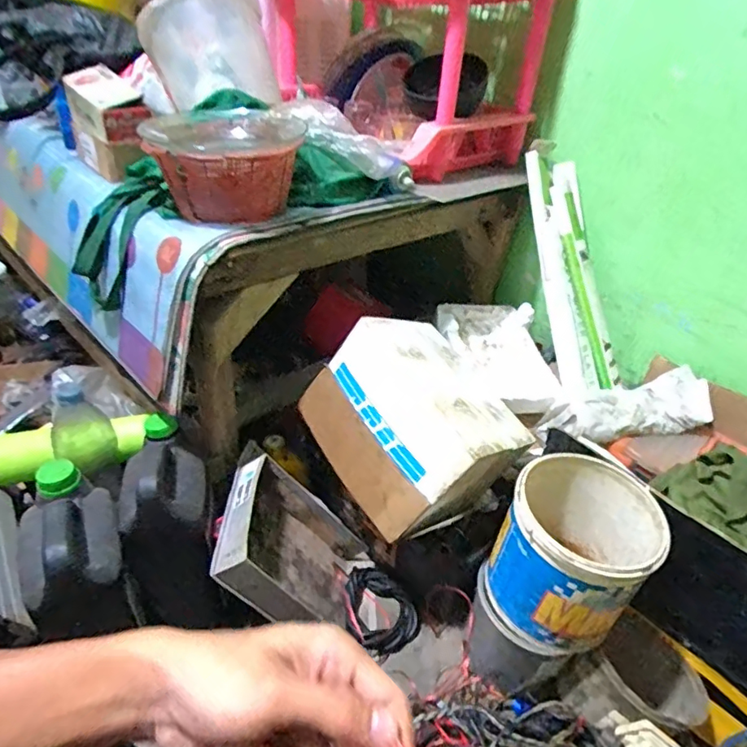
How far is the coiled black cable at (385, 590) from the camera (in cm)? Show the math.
Edge pixels: (377, 567), (378, 659)
Actual size ≈ 15.6 cm
Size in the image = √((378 - 377)² + (659 - 567)²) = 92 px
Focal length ≈ 520 px
Depth = focal length · actual size / size in the image = 520 · 15.6 / 92 = 88.2 cm
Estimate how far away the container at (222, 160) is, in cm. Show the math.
Edge pixels: (137, 130), (306, 130)
Actual size ≈ 22.7 cm
Size in the image = 306 - 137 = 169 px
Depth = focal length · actual size / size in the image = 520 · 22.7 / 169 = 69.8 cm
